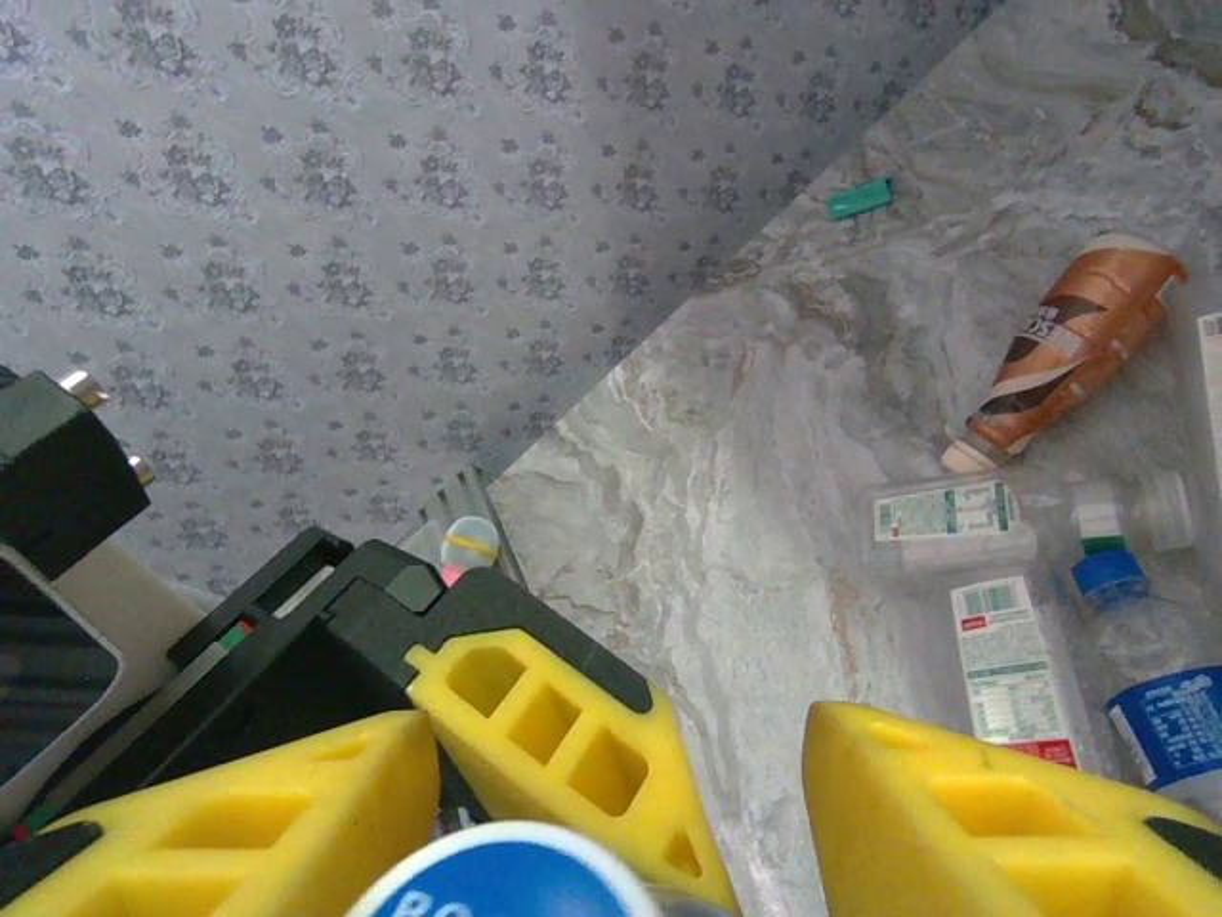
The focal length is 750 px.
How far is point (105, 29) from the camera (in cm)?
45.4
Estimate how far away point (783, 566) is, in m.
0.528
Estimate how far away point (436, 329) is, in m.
0.672
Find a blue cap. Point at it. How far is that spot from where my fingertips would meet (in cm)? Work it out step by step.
Where the fingertips would meet: pixel (622, 741), depth ≈ 9.3 cm
Blue cap: pixel (1110, 577), depth ≈ 37.8 cm
Forward = object depth − fingertip depth = 37.8 − 9.3 = 28.5 cm
Right of the fingertips ≈ 25.3 cm
Down from the fingertips ≈ 2.5 cm
Total distance = √(forward² + right² + down²) = √(28.5² + 25.3² + 2.5²) = 38.2 cm
